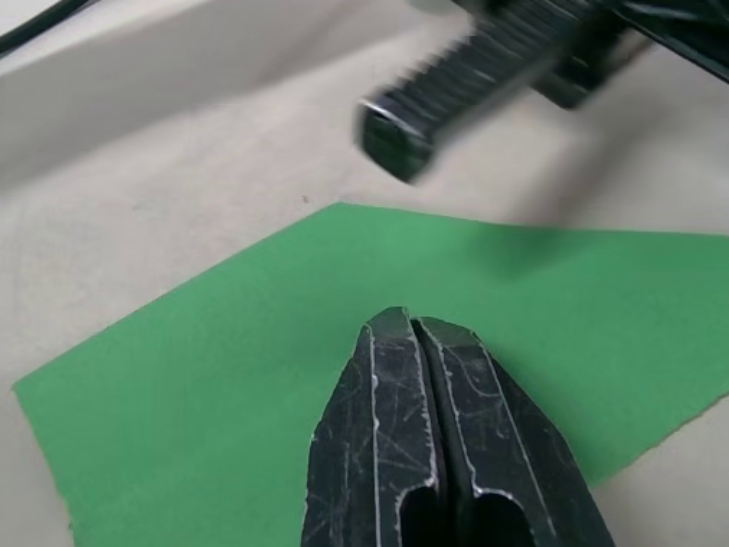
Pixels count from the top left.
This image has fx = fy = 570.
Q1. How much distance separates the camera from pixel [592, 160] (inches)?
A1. About 4.8 in.

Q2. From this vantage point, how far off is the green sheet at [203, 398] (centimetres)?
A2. 11.3 cm from the camera.

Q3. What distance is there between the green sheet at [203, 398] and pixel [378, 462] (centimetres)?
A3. ~6.2 cm

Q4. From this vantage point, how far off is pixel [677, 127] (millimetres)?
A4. It's 121 mm away.

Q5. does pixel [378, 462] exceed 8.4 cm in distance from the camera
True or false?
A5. False.

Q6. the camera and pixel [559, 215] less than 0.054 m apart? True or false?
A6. False.

